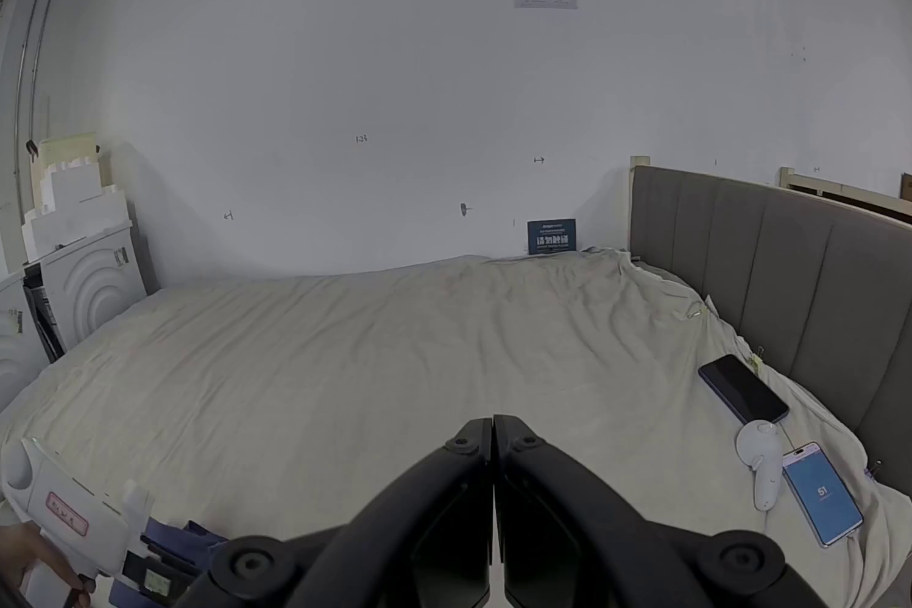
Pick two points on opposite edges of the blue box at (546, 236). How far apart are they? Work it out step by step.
Real size ≈ 17.7 cm
Edges: (528, 238), (575, 235)
Size in the image = √((575 − 528)² + (238 − 235)²) = 47 px
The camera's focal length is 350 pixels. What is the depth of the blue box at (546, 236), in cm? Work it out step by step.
Depth = focal length × real size ÷ size in the image = 350 × 17.7 ÷ 47 = 131.8 cm
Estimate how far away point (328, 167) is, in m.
1.111
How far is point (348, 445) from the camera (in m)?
0.427
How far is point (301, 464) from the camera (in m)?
0.384
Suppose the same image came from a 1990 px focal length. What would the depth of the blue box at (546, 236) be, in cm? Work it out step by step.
Depth = focal length × real size ÷ size in the image = 1990 × 17.7 ÷ 47 = 749.4 cm
